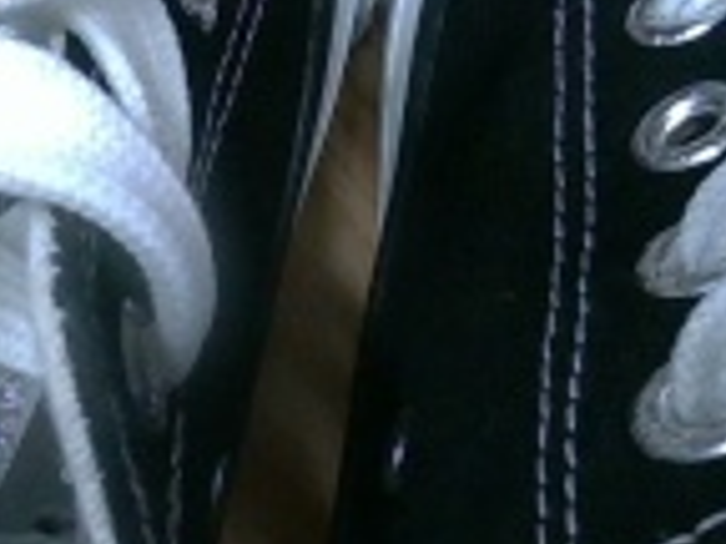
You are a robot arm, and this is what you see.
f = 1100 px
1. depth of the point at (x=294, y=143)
about 11.5cm
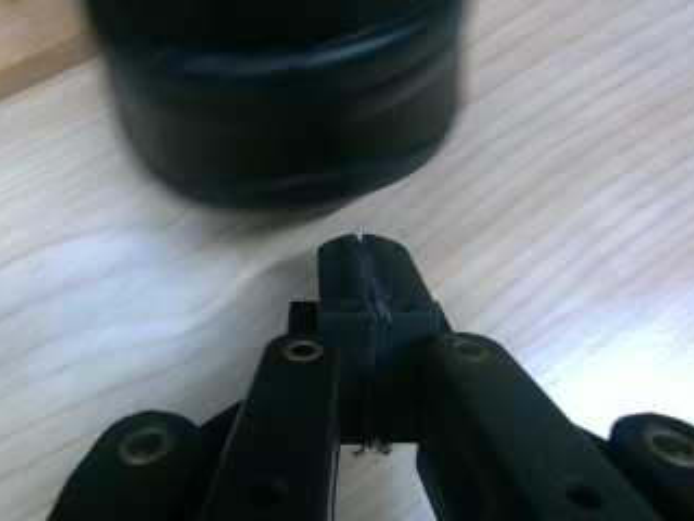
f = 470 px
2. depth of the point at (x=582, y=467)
about 5.2cm
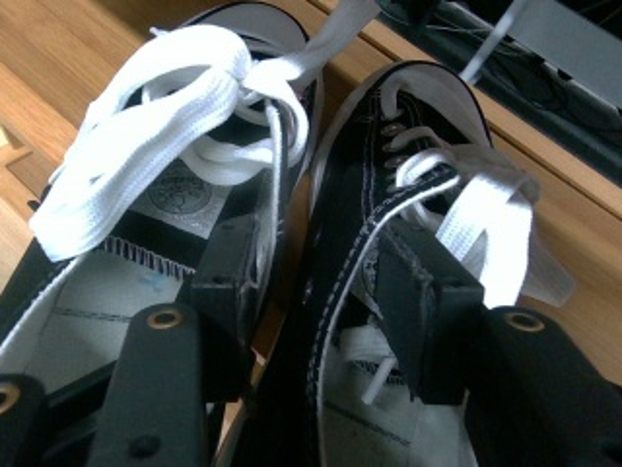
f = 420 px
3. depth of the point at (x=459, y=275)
about 7.9cm
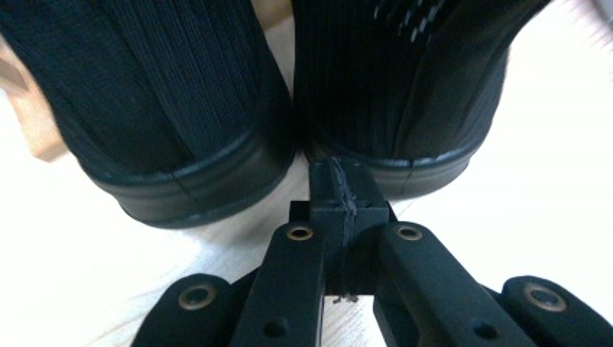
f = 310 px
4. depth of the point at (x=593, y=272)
about 13.4cm
